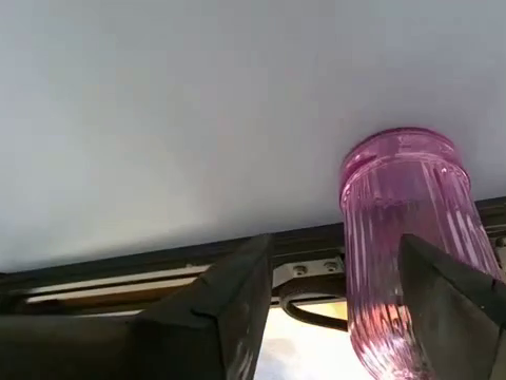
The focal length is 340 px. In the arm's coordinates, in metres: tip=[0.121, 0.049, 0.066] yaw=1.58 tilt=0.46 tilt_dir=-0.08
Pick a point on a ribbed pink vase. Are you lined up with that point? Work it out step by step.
Ribbed pink vase: at (405, 184)
Where the gripper would land: (335, 119)
Offset right in the picture ≈ 0.031 m
Offset up in the picture ≈ -0.014 m
Picture right, in the arm's axes = (cos(yaw), sin(yaw)) = (cos(1.58), sin(1.58)) = (-0.009, 1.000)
Picture up, in the arm's axes = (-sin(yaw), cos(yaw)) = (-1.000, -0.009)
Move = offset right × picture right + offset up × picture up = 0.031 × (-0.009, 1.000) + (-0.014) × (-1.000, -0.009) = (0.014, 0.031) m
Goal = tip + move = (0.121, 0.049) + (0.014, 0.031) = (0.135, 0.080) m
Distance to move = √(0.014² + 0.031²) = 0.034 m
Lined up (within 0.02 m)? 0.034 ≥ 0.02, so no
